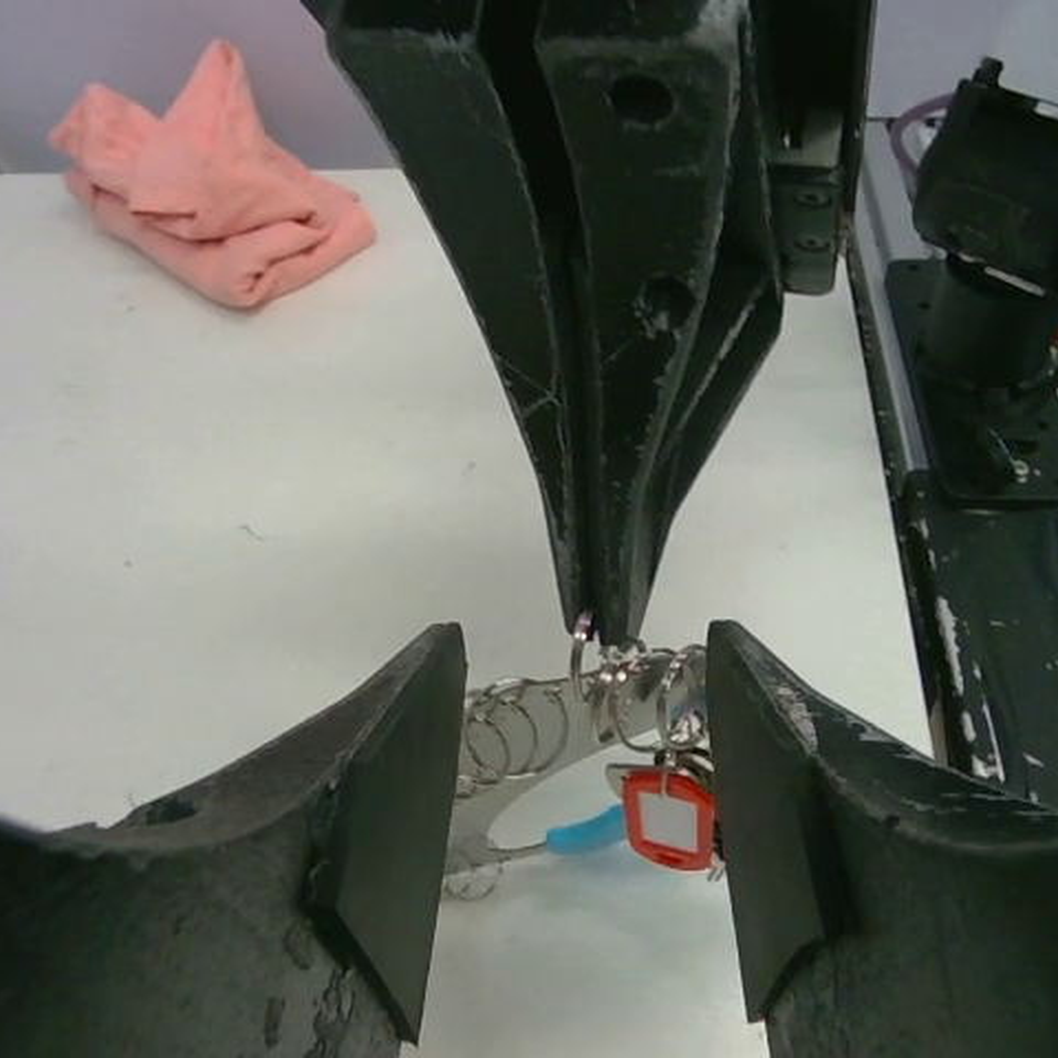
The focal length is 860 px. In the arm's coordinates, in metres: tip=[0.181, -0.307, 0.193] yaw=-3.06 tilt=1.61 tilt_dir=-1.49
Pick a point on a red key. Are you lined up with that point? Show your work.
Red key: pixel (666, 805)
Spot straight below the gripper: (637, 950)
Gap right in the picture ≈ 0.012 m
Gap up in the picture ≈ -0.002 m
Picture right, in the arm's axes = (cos(yaw), sin(yaw)) = (cos(-3.06), sin(-3.06)) = (-0.997, -0.082)
Picture up, in the arm's axes = (-sin(yaw), cos(yaw)) = (0.082, -0.997)
Move = gap right × picture right + gap up × picture up = 0.012 × (-0.997, -0.082) + (-0.002) × (0.082, -0.997) = (-0.012, 0.001) m
Target = tip + move = (0.181, -0.307) + (-0.012, 0.001) = (0.169, -0.306) m
Distance to move = √((-0.012)² + 0.001²) = 0.012 m
Lined up (within 0.02 m)? 0.012 < 0.02, so yes
